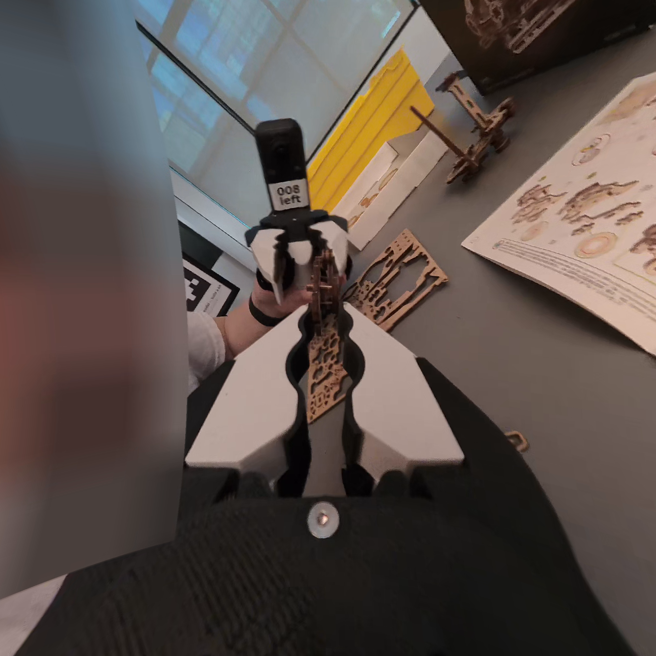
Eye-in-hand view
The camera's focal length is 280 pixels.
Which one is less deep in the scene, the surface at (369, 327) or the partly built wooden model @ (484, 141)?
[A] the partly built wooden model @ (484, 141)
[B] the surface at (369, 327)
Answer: B
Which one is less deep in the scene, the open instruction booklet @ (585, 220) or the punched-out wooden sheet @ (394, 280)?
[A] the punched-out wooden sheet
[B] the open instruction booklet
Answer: B
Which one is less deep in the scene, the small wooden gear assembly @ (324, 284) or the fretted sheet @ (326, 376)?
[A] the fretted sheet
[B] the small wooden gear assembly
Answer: B
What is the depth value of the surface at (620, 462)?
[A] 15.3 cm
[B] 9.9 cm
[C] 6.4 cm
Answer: B
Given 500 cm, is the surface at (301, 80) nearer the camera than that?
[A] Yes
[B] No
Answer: A
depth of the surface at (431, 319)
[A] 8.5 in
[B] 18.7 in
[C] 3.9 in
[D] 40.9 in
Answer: A
